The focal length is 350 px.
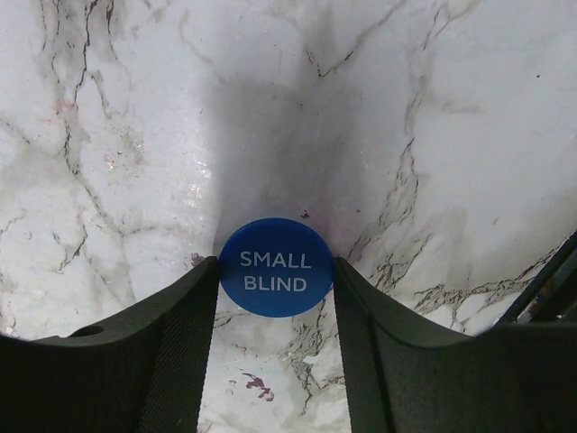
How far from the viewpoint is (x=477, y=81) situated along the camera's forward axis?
119 millimetres

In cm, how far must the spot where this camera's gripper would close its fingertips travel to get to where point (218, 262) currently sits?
2.4

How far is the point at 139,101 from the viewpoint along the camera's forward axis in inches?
4.81

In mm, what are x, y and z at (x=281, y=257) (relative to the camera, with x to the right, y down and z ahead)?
(-4, 15, 144)

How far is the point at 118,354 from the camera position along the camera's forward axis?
6.3 cm

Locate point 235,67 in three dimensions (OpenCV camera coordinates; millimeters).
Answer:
(-19, -51, 117)

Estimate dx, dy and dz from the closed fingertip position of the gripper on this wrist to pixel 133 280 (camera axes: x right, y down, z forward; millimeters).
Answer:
(-64, 8, 8)

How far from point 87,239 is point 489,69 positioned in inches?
6.53

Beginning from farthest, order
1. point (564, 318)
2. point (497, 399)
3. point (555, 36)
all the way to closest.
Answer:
point (564, 318), point (555, 36), point (497, 399)

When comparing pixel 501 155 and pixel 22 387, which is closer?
pixel 22 387

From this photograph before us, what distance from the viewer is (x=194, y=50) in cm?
11.5

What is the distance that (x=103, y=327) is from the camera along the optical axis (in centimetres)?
7.8

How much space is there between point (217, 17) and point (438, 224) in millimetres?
111

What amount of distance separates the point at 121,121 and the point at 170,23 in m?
0.038

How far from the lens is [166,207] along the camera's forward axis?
0.140m

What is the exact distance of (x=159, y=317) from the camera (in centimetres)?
8.5

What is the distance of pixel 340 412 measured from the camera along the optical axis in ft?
0.647

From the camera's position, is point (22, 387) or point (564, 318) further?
point (564, 318)

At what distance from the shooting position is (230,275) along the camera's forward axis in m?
0.148

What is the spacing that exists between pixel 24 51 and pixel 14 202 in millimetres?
59

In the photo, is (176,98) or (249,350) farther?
(249,350)

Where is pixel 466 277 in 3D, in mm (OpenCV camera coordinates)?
(77, 25, 155)

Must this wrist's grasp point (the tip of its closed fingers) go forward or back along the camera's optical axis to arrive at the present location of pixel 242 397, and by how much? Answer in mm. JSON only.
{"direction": "forward", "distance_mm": 43}

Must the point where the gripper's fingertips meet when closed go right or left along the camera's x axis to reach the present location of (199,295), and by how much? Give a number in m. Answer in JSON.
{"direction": "left", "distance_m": 0.024}

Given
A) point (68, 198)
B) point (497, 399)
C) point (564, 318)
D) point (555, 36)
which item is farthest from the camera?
point (564, 318)

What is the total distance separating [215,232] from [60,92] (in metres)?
0.073

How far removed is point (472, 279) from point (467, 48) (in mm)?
95
